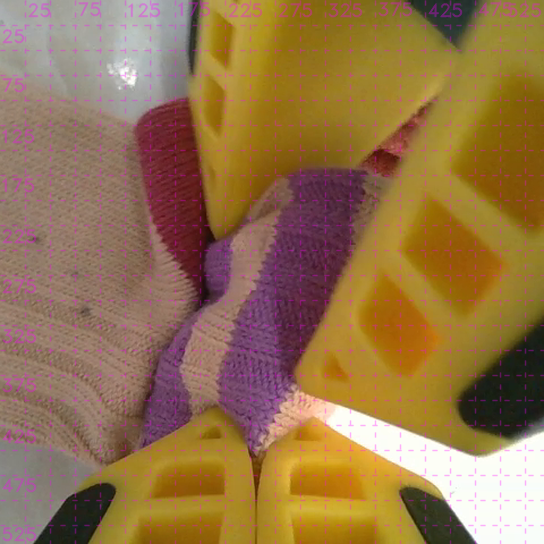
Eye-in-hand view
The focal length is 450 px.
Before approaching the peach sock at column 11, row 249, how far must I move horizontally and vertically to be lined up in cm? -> 5.5 centimetres left; 3.4 centimetres up.
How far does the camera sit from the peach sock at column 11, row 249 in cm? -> 9.9 centimetres.
